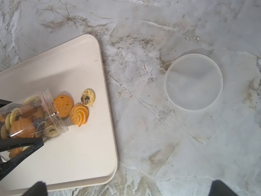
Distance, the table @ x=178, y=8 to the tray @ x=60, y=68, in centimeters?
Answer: Estimated: 26.1cm.
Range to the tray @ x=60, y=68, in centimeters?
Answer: Roughly 36.8cm.
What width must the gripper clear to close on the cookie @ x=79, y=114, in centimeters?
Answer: Just about 3.5cm.
